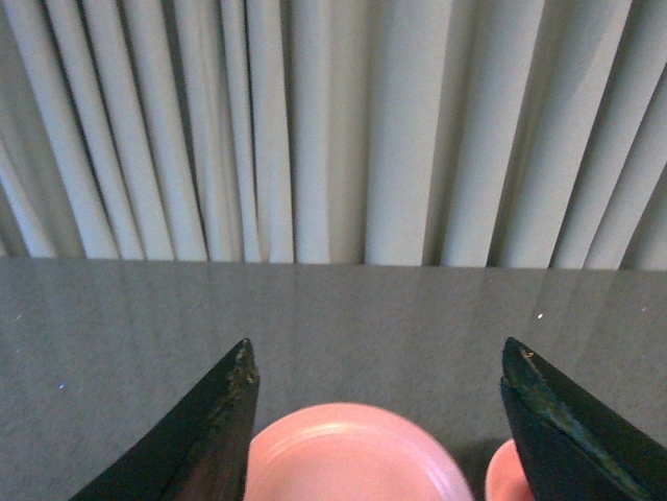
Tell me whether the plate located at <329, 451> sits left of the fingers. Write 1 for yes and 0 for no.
1
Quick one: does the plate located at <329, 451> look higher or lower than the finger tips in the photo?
lower
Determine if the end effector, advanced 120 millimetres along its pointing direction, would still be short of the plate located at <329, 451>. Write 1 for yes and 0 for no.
1
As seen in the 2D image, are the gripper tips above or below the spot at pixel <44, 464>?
above
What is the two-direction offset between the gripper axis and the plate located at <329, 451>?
12 millimetres to the left; 267 millimetres down
